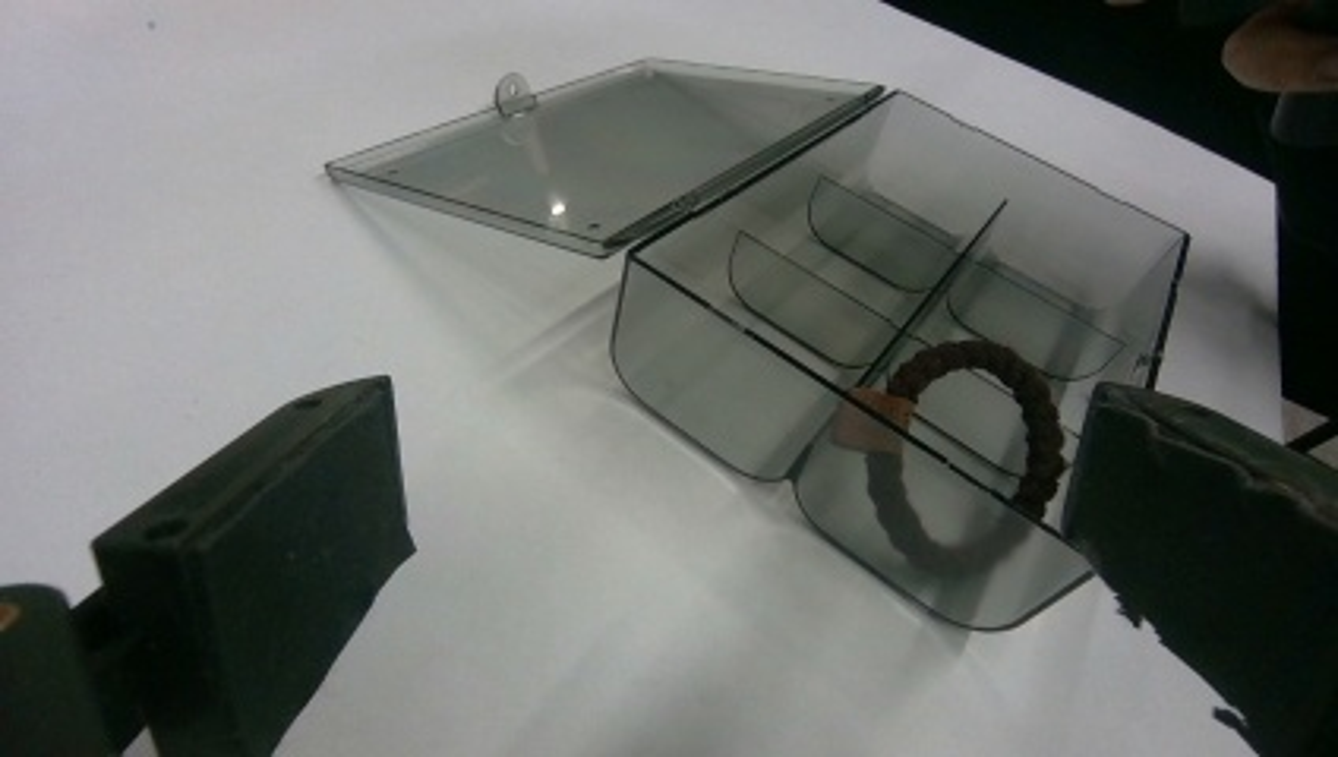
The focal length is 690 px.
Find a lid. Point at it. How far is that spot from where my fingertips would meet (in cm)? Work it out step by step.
Where the fingertips would meet: at (727, 424), depth ≈ 11.4 cm
Lid: at (591, 159), depth ≈ 27.6 cm
Ahead = object depth - fingertip depth = 27.6 - 11.4 = 16.2 cm
Right of the fingertips ≈ -4.1 cm
Down from the fingertips ≈ -9.6 cm
Distance = √(ahead² + right² + down²) = √(16.2² + (-4.1)² + (-9.6)²) = 19.3 cm
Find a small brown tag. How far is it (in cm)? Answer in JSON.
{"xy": [863, 433], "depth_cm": 15.0}
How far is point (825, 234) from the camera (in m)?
0.28
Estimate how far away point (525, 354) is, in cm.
19.9
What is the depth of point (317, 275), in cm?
20.1
